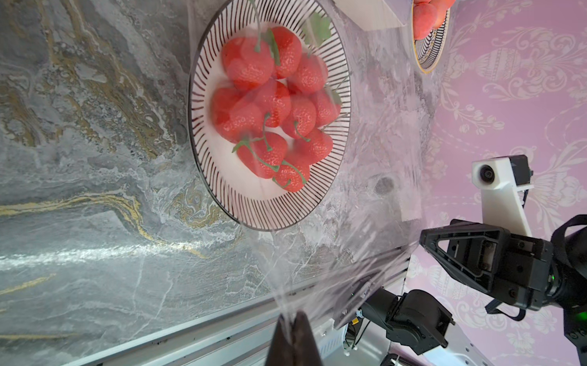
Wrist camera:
> Of the two, the surface at (188, 334) and the surface at (127, 157), which one is farther back?
the surface at (188, 334)
> How far away from the viewer does the surface at (128, 67) sit?
17.3 centimeters
> Which of the surface at (211, 6) or the surface at (24, 286) is the shorter distance from the camera?
the surface at (24, 286)
